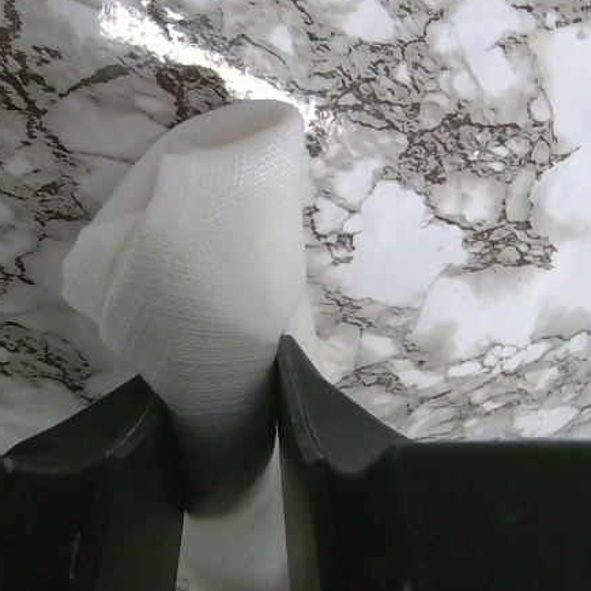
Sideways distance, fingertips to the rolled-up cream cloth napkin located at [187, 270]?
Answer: 0.8cm to the left
